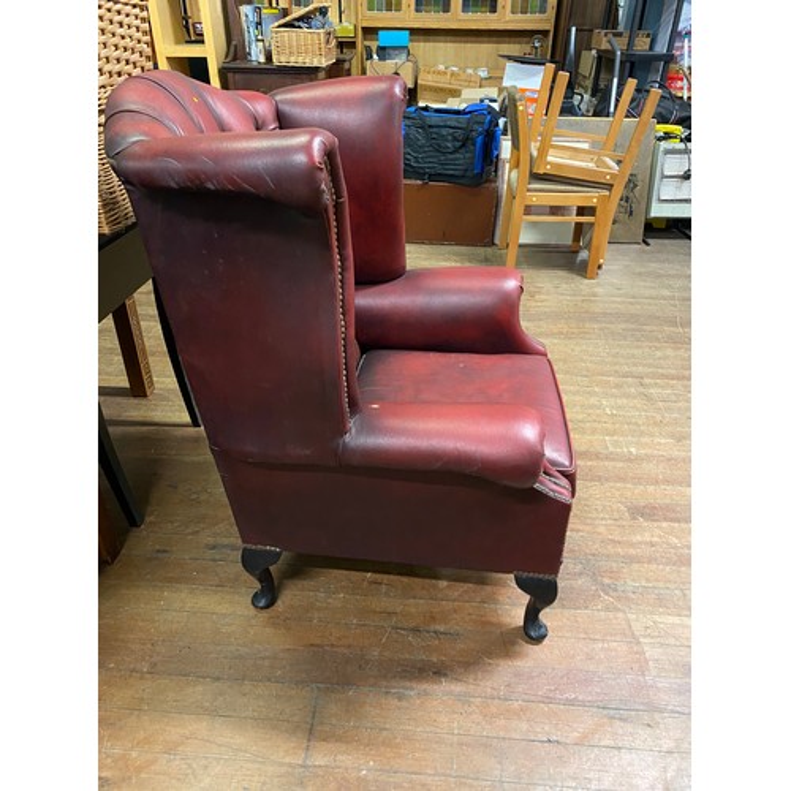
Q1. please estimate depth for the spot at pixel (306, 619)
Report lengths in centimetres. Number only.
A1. 193.5

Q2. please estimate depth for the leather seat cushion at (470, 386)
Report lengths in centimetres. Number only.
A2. 189.3

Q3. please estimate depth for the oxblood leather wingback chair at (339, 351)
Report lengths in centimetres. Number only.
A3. 156.9

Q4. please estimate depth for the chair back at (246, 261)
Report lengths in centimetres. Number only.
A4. 151.6

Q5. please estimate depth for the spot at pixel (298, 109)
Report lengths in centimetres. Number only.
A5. 189.3

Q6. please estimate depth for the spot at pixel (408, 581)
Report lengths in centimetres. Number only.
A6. 201.1

